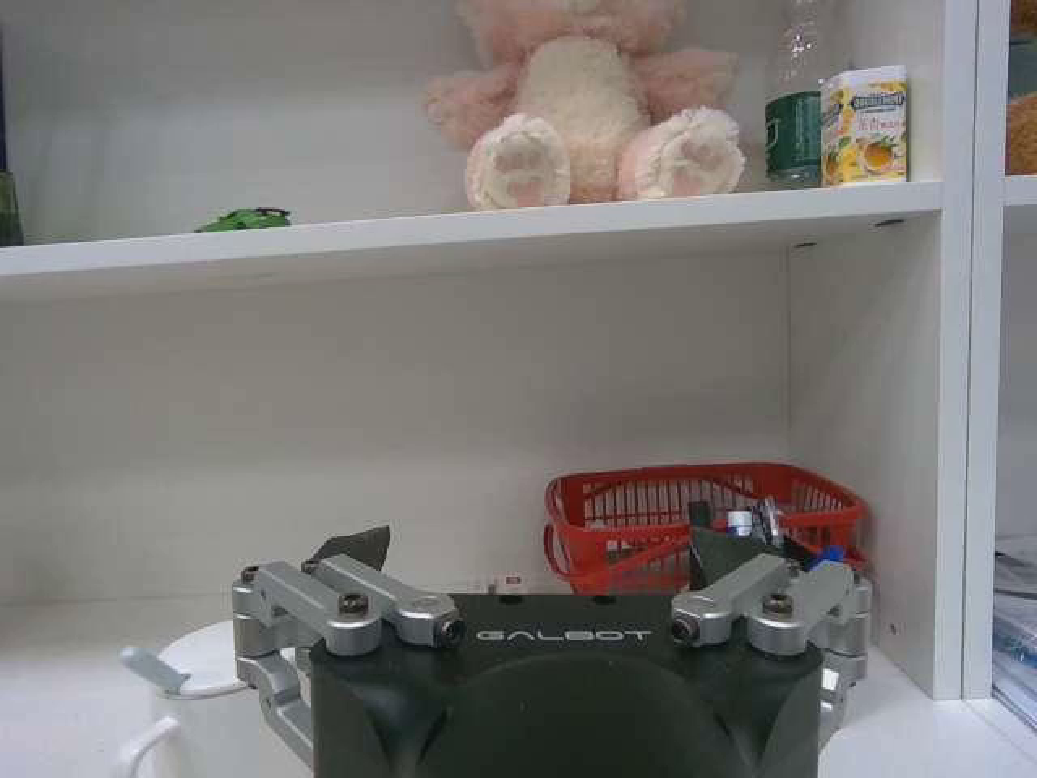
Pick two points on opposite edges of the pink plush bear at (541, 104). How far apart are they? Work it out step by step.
Physical size ≈ 23.0 cm
Edge pixels: (426, 104), (718, 104)
Apparent size = 718 - 426 = 292 px
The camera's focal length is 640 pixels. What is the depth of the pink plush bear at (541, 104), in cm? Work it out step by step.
Depth = focal length · physical size / apparent size = 640 · 23.0 / 292 = 50.4 cm
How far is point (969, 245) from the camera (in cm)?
39.3
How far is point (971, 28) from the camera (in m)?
0.378
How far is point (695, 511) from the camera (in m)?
0.457
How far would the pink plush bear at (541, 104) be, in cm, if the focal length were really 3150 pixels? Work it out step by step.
Depth = focal length · physical size / apparent size = 3150 · 23.0 / 292 = 248.1 cm
